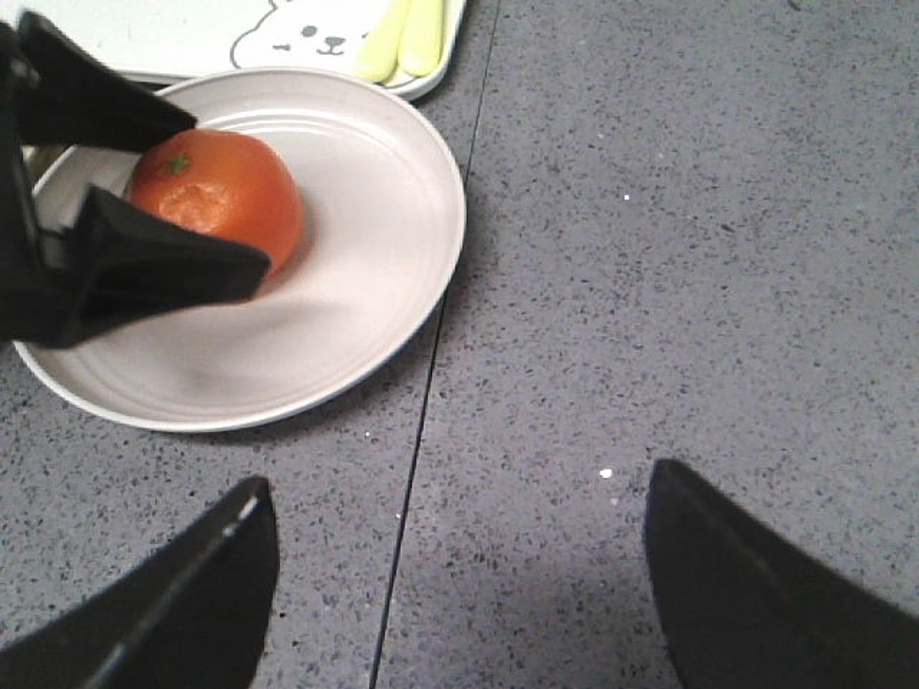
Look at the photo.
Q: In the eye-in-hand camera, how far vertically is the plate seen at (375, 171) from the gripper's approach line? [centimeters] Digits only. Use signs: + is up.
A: +2.2
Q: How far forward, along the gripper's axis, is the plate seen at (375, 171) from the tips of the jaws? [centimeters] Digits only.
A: 25.2
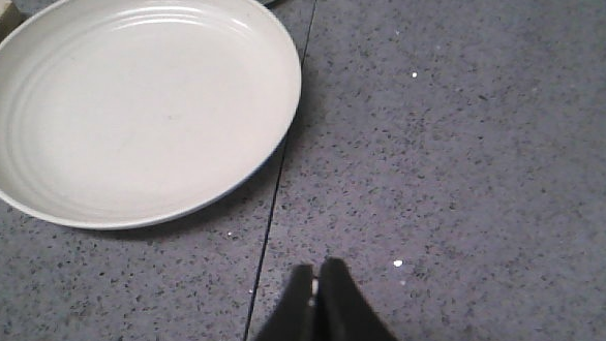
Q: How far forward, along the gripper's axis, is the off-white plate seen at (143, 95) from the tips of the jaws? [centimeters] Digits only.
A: 23.3
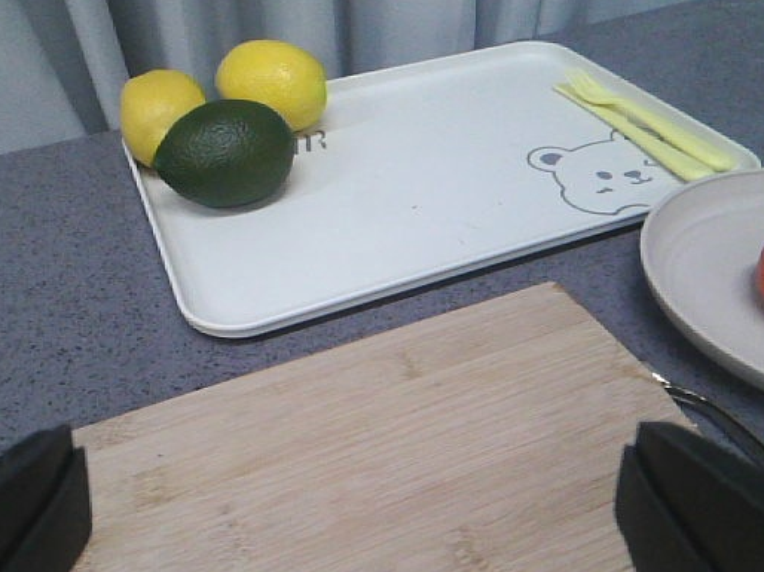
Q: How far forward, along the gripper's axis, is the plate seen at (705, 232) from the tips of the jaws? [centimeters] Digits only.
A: 31.7
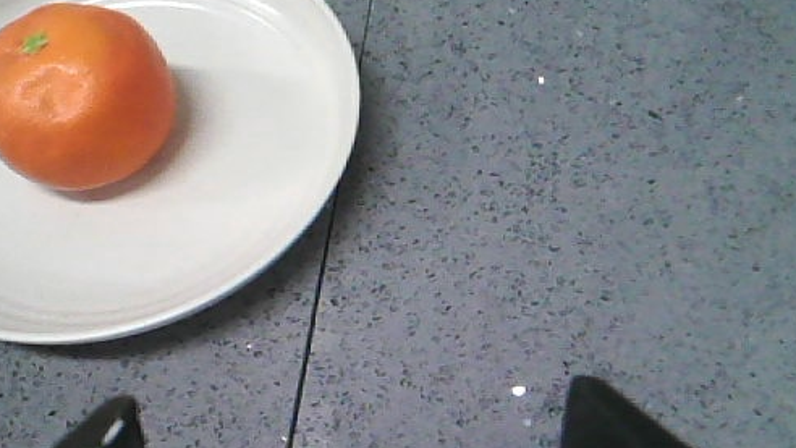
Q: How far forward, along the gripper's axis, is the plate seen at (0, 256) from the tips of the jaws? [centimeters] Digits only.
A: 18.3
